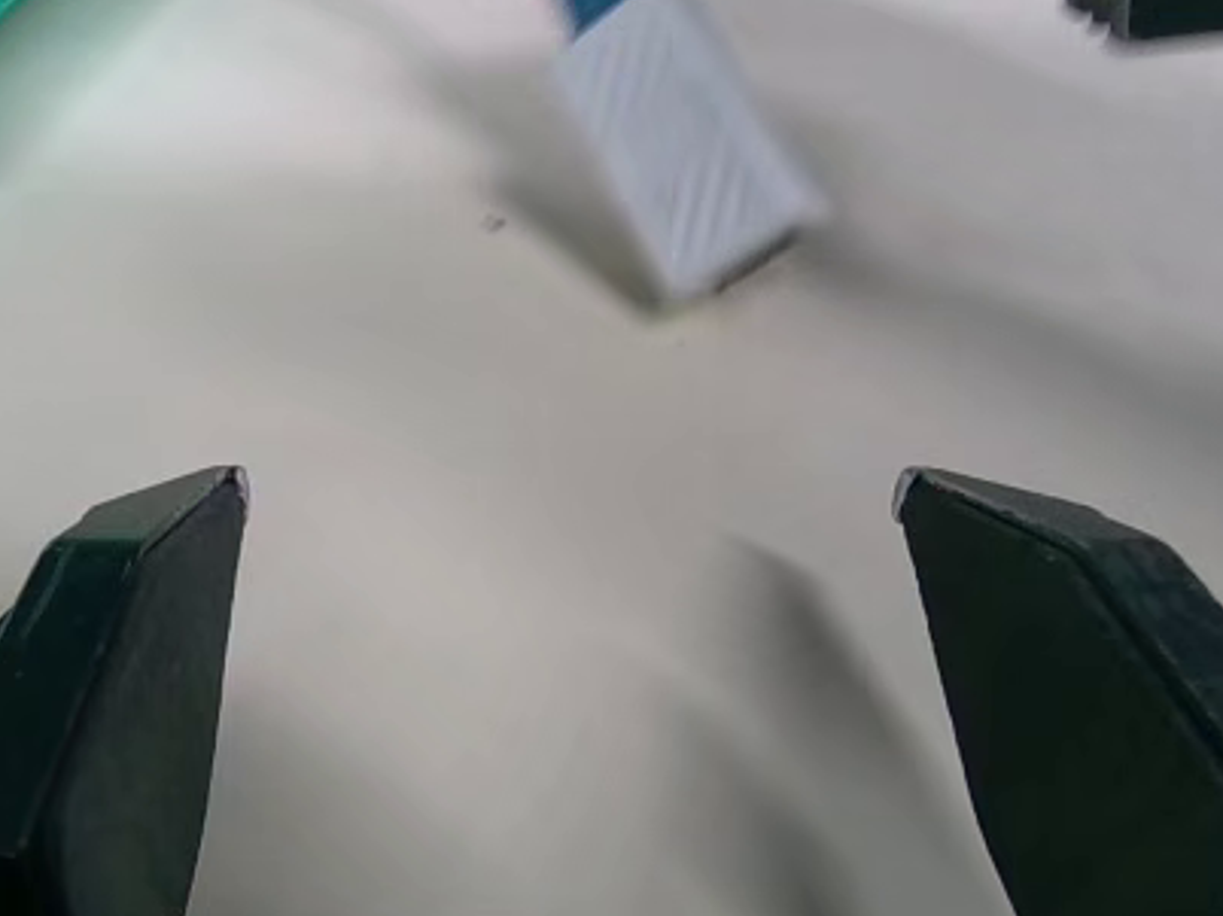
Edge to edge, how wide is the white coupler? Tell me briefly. I'd say 0.019 m.
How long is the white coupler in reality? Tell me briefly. I'd put the white coupler at 0.036 m.
